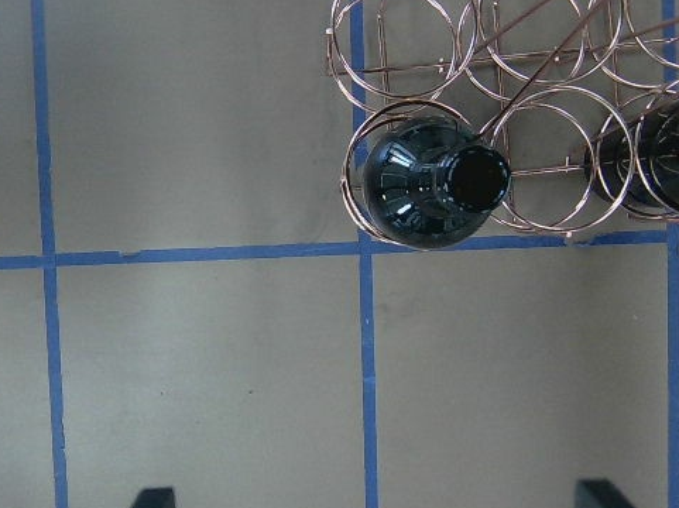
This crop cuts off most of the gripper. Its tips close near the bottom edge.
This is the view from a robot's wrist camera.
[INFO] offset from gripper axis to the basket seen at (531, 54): Right: 145 mm, up: 181 mm.
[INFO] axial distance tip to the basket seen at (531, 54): 351 mm.
